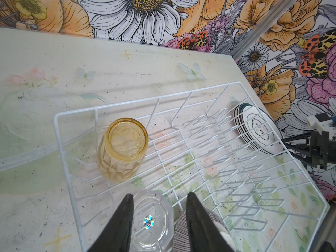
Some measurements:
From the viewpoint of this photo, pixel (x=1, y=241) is 182 mm away.
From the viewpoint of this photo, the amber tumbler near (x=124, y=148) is 193 mm away.
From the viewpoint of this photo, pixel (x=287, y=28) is 609 mm away.
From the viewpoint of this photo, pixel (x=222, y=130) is 469 mm away.
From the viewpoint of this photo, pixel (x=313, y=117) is 460 mm away.
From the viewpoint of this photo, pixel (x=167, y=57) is 509 mm away.
